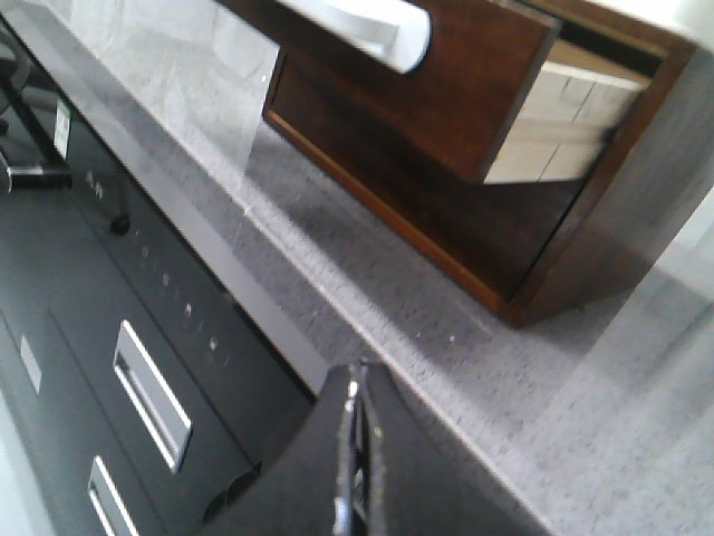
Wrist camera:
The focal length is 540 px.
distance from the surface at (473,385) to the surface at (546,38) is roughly 18.7 centimeters
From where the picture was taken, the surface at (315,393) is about 35.9 centimeters away.
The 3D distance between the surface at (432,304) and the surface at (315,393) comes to 9.9 centimeters.
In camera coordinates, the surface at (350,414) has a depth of 9.1 centimeters.
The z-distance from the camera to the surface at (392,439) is 8.3 centimeters.
